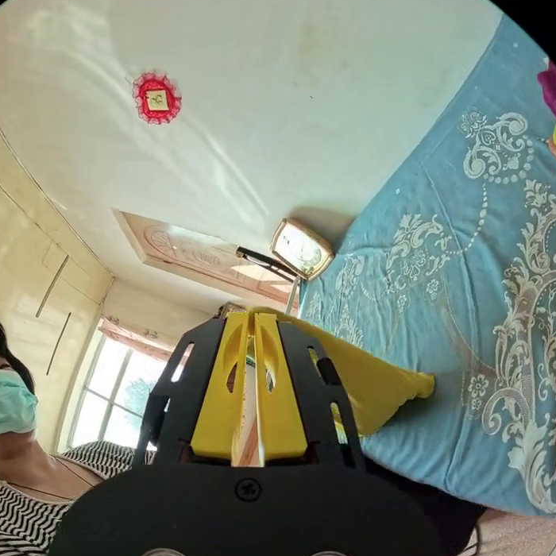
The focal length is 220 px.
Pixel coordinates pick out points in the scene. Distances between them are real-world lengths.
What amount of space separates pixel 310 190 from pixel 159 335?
3.378 m

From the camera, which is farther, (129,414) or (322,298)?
(129,414)

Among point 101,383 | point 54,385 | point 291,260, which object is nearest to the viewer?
point 291,260

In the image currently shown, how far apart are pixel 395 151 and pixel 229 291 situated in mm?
2350

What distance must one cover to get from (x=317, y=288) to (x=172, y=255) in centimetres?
185.0

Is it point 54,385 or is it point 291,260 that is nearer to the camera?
point 291,260

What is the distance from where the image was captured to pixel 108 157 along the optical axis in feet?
3.755

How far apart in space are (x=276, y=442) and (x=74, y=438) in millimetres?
5492

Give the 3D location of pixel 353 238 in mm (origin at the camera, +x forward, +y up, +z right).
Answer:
(1138, 211, 394)

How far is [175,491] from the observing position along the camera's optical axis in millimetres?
32

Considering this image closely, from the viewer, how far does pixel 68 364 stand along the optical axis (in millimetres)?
2575

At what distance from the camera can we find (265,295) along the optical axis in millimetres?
2810

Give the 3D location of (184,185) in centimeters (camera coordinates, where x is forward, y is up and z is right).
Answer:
(133.3, 62.6, -58.6)

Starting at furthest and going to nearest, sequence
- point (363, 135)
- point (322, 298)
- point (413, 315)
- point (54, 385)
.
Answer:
point (54, 385), point (322, 298), point (363, 135), point (413, 315)

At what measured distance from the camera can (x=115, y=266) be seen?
3039 mm

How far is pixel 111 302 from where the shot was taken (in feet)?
11.000

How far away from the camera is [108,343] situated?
3.337 m

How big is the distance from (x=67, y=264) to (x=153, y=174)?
2.396 m

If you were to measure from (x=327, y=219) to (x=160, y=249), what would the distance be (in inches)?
79.28

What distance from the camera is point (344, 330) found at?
2.944 ft

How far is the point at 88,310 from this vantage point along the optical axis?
2973 mm

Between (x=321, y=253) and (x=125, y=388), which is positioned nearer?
(x=321, y=253)

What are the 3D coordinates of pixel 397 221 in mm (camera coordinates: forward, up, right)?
(774, 223, 446)
